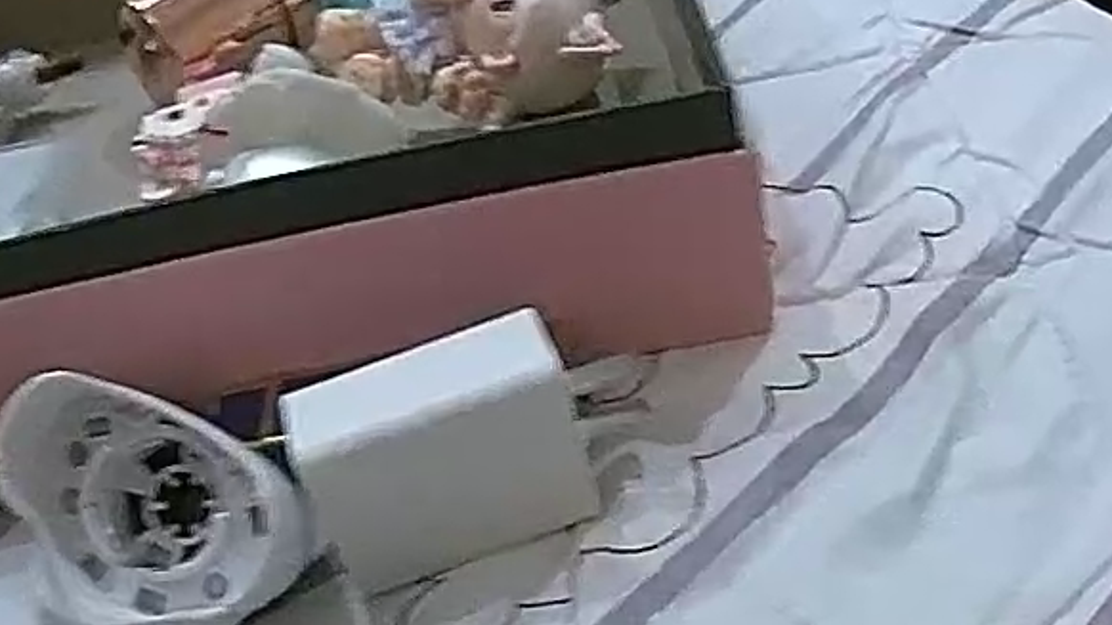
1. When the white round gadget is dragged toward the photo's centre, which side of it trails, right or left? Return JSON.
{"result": "left"}
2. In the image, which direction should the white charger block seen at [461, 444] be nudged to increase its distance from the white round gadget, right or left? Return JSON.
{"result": "right"}
